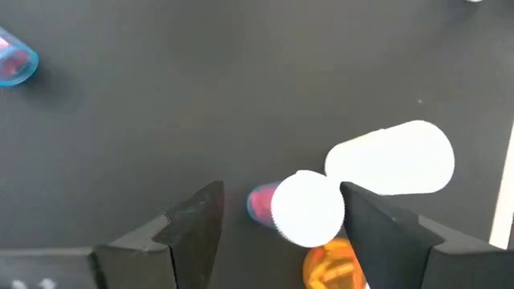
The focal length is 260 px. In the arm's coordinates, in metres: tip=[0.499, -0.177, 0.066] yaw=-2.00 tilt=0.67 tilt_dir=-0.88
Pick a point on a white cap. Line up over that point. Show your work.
White cap: pixel (307, 209)
Where the gripper would land: (283, 192)
Offset right in the picture ≈ 0.002 m
Offset up in the picture ≈ -0.008 m
Picture right, in the arm's axes = (cos(yaw), sin(yaw)) = (cos(-2.00), sin(-2.00)) = (-0.416, -0.909)
Picture up, in the arm's axes = (-sin(yaw), cos(yaw)) = (0.909, -0.416)
Move = offset right · picture right + offset up · picture up = 0.002 · (-0.416, -0.909) + (-0.008) · (0.909, -0.416) = (-0.008, 0.002) m
Target = tip + move = (0.499, -0.177) + (-0.008, 0.002) = (0.491, -0.175) m
Length of the move = √((-0.008)² + 0.002²) = 0.008 m
Lined up to begin with (within 0.02 m)? 0.008 < 0.02, so yes
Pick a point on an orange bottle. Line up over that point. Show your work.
Orange bottle: pixel (337, 266)
Where the gripper would land: (283, 192)
Offset right in the picture ≈ 0.047 m
Offset up in the picture ≈ -0.038 m
Picture right, in the arm's axes = (cos(yaw), sin(yaw)) = (cos(-2.00), sin(-2.00)) = (-0.416, -0.909)
Picture up, in the arm's axes = (-sin(yaw), cos(yaw)) = (0.909, -0.416)
Move = offset right · picture right + offset up · picture up = 0.047 · (-0.416, -0.909) + (-0.038) · (0.909, -0.416) = (-0.054, -0.027) m
Target = tip + move = (0.499, -0.177) + (-0.054, -0.027) = (0.445, -0.204) m
Length of the move = √((-0.054)² + (-0.027)²) = 0.060 m
Lined up to begin with (within 0.02 m)? 0.060 ≥ 0.02, so no
